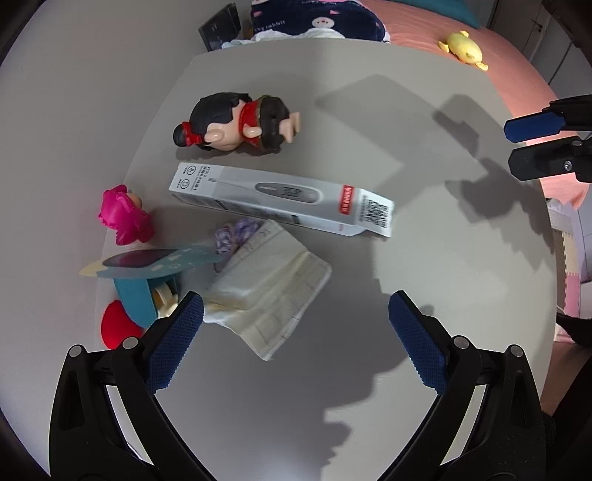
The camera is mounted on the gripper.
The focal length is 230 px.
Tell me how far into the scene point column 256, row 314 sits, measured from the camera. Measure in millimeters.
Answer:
The depth is 128 mm.
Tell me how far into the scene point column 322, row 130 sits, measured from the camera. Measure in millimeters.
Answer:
The depth is 173 mm.
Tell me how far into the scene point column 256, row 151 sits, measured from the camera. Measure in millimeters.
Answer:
The depth is 173 mm.
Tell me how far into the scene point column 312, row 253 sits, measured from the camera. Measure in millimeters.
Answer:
The depth is 146 mm.
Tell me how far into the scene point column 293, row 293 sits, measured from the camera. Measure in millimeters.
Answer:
The depth is 140 mm.
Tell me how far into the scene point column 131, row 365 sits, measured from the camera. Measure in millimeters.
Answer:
The depth is 50 mm.
